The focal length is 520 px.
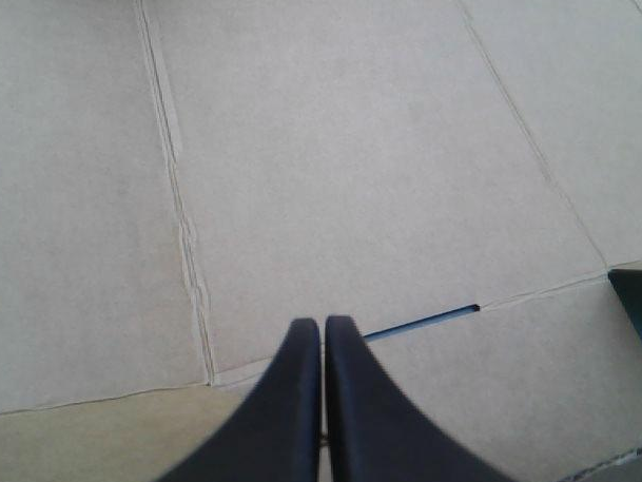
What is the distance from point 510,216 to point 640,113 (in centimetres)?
9.3

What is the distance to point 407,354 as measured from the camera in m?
0.220

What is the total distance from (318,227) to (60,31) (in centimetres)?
18.8

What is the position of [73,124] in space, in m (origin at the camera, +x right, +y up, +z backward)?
(-0.127, 0.060, -0.267)

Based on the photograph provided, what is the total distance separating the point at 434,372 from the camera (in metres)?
0.217

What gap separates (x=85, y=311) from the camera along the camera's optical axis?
0.229 metres

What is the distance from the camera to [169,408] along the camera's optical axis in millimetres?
213

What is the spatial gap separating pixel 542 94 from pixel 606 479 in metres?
0.180

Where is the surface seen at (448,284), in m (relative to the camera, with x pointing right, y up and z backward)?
(0.056, -0.019, -0.232)

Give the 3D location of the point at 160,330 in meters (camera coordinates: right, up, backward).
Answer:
(-0.069, -0.038, -0.226)

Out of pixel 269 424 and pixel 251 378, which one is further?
pixel 251 378

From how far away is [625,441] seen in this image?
207 millimetres

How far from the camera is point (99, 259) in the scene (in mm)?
238

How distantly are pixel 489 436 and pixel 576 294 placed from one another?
2.85 inches

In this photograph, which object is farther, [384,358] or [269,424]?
[384,358]

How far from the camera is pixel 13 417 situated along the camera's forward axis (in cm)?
21.3

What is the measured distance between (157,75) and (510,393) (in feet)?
0.762

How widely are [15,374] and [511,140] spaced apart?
0.248m

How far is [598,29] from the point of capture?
0.945 feet

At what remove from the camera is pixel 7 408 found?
0.214m

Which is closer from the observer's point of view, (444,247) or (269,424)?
(269,424)
